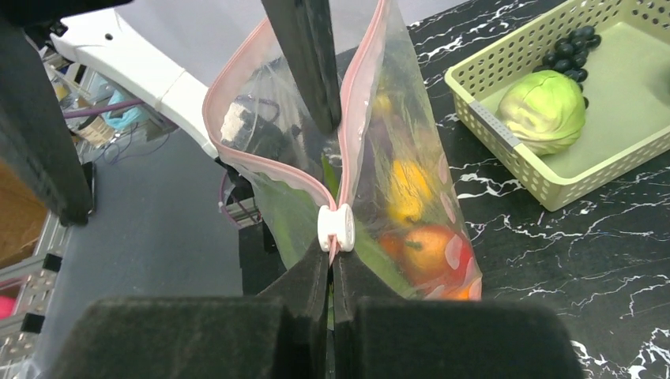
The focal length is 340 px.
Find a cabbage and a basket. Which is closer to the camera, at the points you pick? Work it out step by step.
Cabbage: at (540, 106), depth ≈ 35.6 cm
Basket: at (624, 138), depth ≈ 40.2 cm
Comparison: 35.6 < 40.2
Answer: cabbage
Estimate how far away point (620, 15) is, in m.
0.473
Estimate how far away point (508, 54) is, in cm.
45.2
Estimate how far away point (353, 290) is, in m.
0.084
